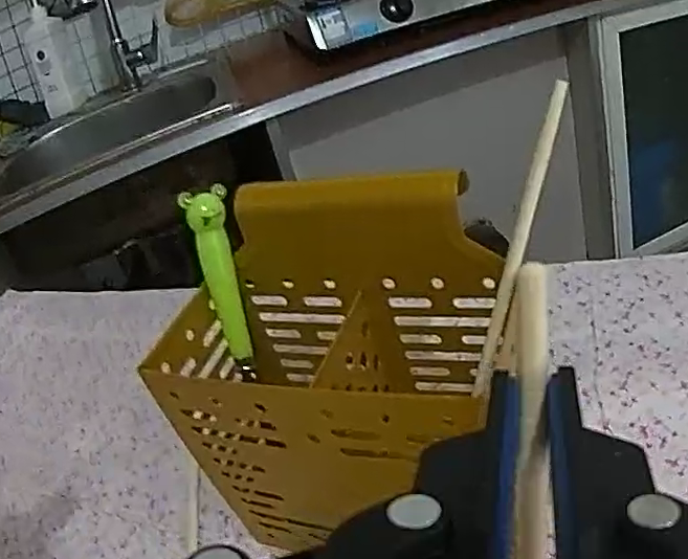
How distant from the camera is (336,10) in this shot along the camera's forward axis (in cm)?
97.7

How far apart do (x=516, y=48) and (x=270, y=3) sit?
24.70 inches

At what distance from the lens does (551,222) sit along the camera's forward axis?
4.244 feet

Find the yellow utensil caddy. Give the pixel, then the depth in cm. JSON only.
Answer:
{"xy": [327, 370], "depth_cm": 26.3}

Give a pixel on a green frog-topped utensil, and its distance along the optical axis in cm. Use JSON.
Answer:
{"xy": [217, 286], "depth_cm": 30.5}

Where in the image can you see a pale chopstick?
(528,527)

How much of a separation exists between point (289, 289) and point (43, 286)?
0.897 metres

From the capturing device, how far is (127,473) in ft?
1.301

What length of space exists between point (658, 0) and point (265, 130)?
0.761 meters

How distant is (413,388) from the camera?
1.048 ft

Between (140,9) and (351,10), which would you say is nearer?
(351,10)

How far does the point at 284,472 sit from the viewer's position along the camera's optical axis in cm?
27.1

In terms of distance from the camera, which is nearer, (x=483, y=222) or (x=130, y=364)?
(x=130, y=364)

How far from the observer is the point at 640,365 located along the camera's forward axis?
0.341m

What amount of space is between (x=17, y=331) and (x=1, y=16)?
103.4 centimetres

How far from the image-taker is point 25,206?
0.907 meters

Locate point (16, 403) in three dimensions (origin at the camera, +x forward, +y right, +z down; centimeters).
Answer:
(49.6, -28.7, 10.8)

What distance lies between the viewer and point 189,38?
137.1cm

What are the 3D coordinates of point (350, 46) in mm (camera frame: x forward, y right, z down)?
(1062, -1, -395)

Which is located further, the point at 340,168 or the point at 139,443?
the point at 340,168
